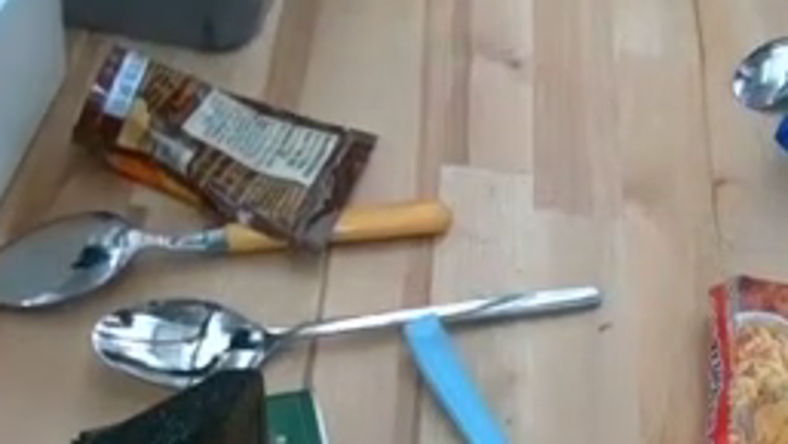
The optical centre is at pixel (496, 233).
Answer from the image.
Query: Report x, y, z in millimetres for the brown snack wrapper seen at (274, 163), relative to the camera, with axes x right, y down, z forward.
Result: -98, -30, 439
